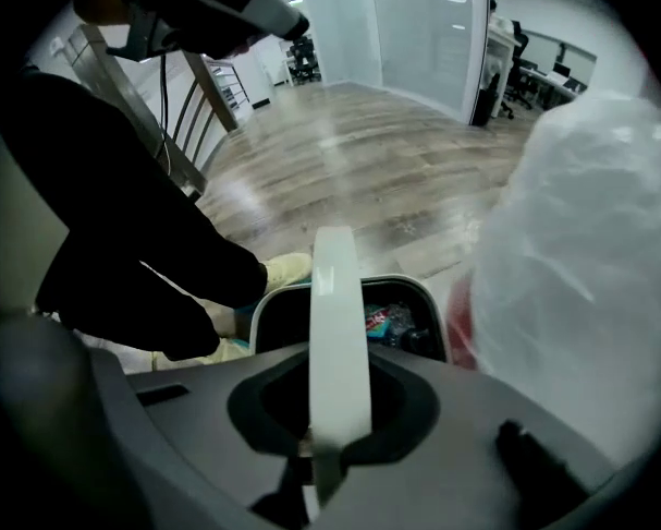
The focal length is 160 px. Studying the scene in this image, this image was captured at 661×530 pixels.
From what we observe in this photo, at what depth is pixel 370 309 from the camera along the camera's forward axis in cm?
26.3

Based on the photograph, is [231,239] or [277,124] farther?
[277,124]

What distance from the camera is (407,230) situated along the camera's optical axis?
17.90 inches

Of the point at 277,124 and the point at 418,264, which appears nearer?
the point at 418,264

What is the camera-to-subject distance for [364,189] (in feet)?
1.85

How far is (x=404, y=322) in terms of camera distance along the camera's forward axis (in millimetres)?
232

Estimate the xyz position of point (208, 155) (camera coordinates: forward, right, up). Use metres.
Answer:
(1.271, -1.243, 1.086)

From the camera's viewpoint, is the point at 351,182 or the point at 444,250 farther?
the point at 351,182

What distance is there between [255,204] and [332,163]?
394 millimetres

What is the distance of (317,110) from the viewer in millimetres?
1163

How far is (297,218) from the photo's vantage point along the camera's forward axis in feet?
1.87

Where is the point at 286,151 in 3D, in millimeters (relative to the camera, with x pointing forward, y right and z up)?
(841, -263, 666)

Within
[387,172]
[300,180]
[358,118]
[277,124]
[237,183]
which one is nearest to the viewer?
[387,172]

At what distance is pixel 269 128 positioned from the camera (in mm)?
1167

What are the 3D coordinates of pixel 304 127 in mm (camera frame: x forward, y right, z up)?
(987, -203, 1002)

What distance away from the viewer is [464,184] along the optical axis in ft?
1.58

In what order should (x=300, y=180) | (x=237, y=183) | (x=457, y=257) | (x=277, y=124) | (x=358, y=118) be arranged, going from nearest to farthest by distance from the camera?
(x=457, y=257) < (x=300, y=180) < (x=237, y=183) < (x=358, y=118) < (x=277, y=124)

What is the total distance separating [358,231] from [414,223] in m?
0.17

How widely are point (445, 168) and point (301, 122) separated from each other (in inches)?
45.32

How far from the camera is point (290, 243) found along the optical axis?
1.740 feet

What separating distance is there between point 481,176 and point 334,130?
863 mm

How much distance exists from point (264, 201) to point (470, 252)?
30.76 inches

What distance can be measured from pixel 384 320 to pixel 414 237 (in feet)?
1.00
